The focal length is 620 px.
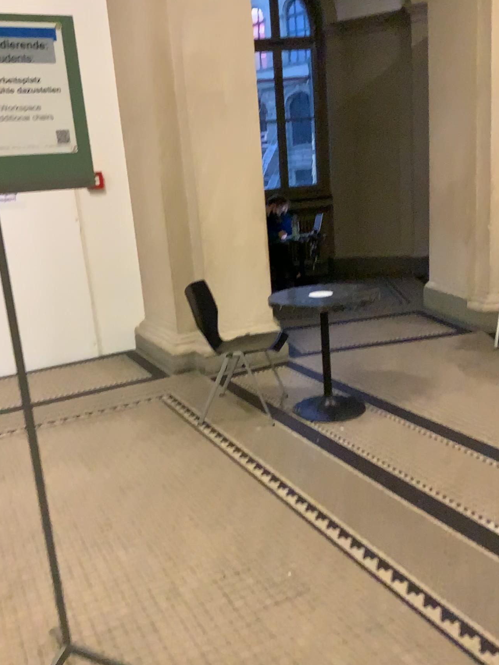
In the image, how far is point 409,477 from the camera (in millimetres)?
2851

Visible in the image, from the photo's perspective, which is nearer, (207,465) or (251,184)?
(207,465)

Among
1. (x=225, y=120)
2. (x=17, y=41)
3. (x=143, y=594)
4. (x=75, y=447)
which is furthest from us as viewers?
(x=225, y=120)

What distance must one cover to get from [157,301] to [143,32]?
194cm

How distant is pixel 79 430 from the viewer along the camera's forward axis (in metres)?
3.69

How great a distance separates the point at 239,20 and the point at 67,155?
331 cm

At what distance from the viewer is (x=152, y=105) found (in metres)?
4.40

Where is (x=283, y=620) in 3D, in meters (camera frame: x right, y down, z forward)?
(0.11, 0.92, 2.00)

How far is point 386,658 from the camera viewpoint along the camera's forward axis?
71.6 inches

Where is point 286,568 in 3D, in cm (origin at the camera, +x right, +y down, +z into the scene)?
(14, 86, 227)

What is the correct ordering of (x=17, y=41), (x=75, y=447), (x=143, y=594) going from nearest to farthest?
1. (x=17, y=41)
2. (x=143, y=594)
3. (x=75, y=447)

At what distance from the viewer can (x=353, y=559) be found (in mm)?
2291

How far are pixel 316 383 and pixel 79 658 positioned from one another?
2.56 metres

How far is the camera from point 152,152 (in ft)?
14.8

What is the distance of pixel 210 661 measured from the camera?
73.1 inches

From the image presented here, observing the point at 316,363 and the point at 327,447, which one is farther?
the point at 316,363

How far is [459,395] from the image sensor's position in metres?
3.78

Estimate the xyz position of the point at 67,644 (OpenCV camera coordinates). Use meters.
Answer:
(-0.56, 0.95, 1.90)

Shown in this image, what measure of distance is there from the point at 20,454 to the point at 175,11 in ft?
10.1

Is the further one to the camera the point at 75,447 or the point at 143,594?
the point at 75,447

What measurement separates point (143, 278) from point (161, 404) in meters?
1.31

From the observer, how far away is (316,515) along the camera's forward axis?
103 inches

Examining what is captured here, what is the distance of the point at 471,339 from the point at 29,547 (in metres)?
3.57
